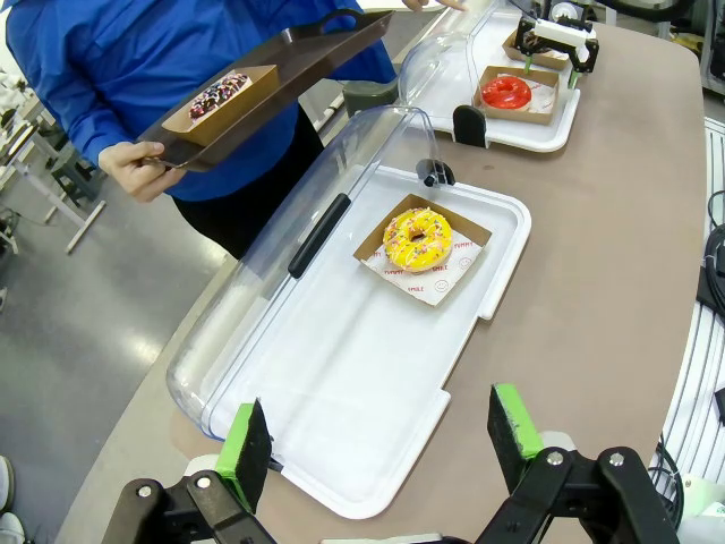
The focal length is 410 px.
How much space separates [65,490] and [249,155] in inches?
82.74

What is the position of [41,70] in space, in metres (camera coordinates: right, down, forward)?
(-0.499, -0.322, 0.436)

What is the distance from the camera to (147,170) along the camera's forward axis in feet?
1.476

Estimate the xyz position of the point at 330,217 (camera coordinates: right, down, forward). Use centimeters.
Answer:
(-2.9, -5.7, 38.0)

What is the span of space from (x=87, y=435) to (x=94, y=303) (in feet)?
2.761

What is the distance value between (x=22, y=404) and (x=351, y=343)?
2.767m

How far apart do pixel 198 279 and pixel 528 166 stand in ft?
5.821

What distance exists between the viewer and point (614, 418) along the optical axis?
0.384 m

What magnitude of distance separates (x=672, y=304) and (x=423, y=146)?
0.391 m

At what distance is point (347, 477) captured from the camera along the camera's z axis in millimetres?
438

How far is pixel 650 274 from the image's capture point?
44.5 cm

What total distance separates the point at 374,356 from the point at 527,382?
0.189m

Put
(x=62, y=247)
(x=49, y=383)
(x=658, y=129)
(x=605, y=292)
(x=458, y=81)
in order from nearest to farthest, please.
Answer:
(x=605, y=292) → (x=658, y=129) → (x=458, y=81) → (x=49, y=383) → (x=62, y=247)

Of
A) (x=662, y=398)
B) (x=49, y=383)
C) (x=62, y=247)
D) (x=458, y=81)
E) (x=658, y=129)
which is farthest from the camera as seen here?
(x=62, y=247)

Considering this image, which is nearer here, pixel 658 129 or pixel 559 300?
pixel 559 300

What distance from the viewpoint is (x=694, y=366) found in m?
0.487

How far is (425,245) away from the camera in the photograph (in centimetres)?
53.0

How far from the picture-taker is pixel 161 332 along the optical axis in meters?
1.881

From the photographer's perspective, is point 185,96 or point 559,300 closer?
point 559,300

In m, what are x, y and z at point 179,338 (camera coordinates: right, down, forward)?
(-0.866, 0.289, 1.809)

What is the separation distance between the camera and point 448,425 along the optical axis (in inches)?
17.40

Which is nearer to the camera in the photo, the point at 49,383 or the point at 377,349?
the point at 377,349

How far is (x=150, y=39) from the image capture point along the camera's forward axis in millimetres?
493
